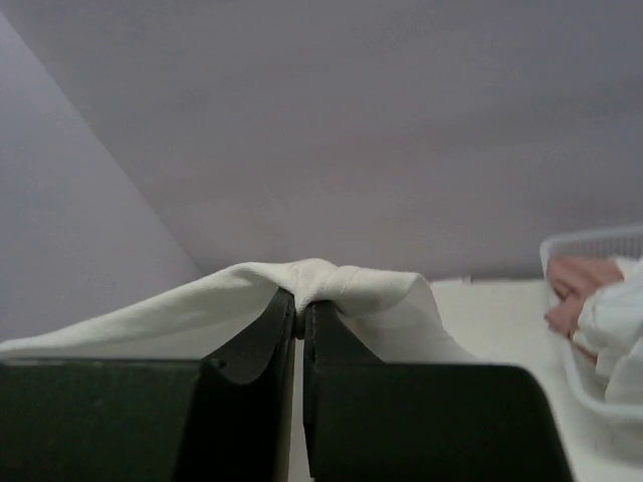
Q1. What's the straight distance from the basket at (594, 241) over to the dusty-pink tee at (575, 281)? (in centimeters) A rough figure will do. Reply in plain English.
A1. Best guess: 17 centimetres.

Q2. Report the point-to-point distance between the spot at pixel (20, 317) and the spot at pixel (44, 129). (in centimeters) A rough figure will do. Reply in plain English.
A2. It comes to 40 centimetres.

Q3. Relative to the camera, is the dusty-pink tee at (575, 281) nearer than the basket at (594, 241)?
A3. yes

